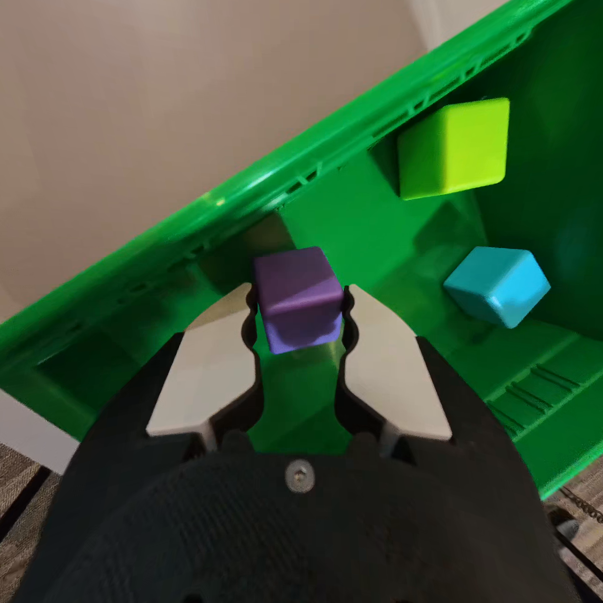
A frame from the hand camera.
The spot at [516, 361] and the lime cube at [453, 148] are 165 millimetres apart.
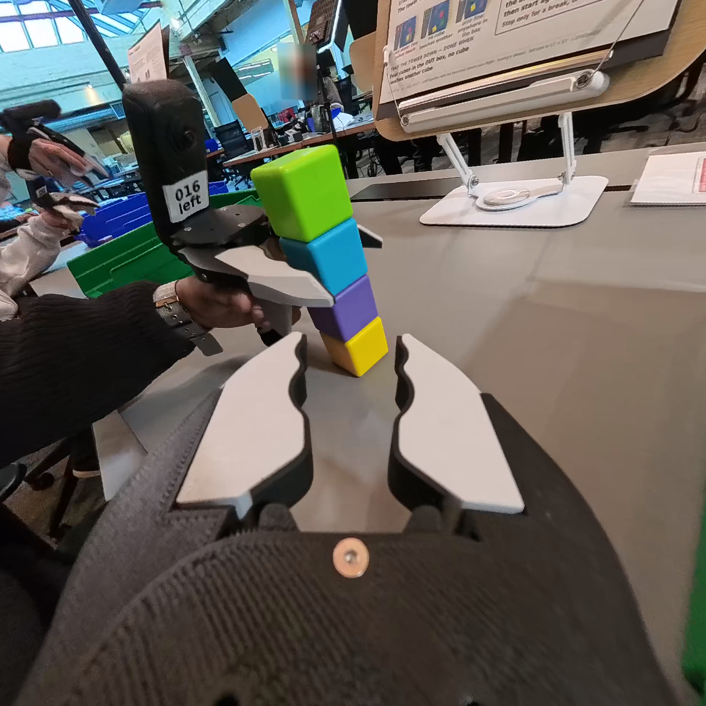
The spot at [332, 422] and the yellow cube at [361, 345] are 67 millimetres apart.
